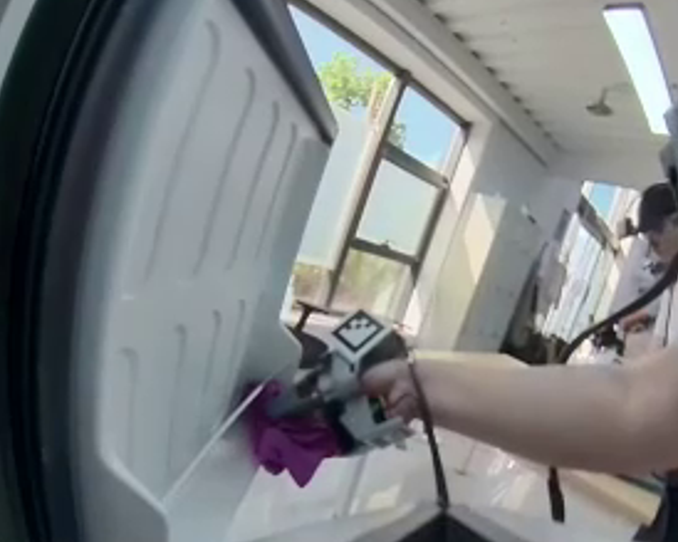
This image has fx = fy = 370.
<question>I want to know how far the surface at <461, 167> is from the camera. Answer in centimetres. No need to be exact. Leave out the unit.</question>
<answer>322</answer>
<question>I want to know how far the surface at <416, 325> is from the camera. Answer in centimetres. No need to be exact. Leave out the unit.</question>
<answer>332</answer>
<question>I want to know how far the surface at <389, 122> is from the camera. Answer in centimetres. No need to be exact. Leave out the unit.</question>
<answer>286</answer>
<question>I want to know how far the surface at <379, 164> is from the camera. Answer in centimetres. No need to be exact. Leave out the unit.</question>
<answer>293</answer>
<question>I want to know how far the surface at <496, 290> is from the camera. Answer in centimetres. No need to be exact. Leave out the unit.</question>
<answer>306</answer>
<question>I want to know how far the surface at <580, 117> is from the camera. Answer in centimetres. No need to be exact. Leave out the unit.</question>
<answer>273</answer>
